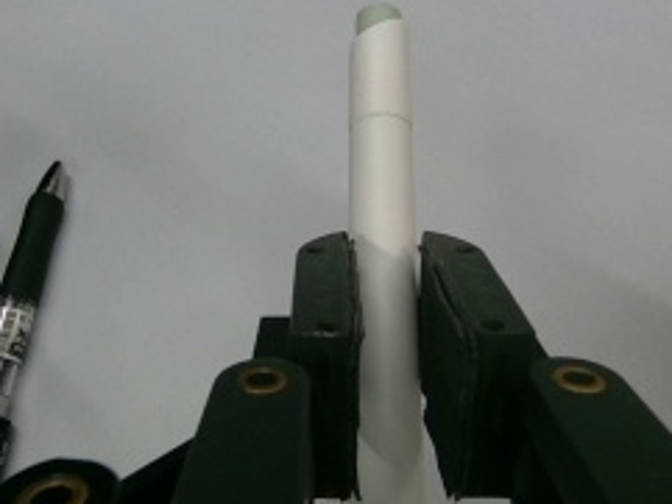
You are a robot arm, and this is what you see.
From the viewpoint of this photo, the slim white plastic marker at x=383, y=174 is 10.1 cm away.
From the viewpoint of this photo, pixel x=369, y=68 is 11.8 cm away.
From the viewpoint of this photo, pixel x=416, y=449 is 8.6 cm away.
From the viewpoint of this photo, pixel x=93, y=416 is 16.9 cm away.
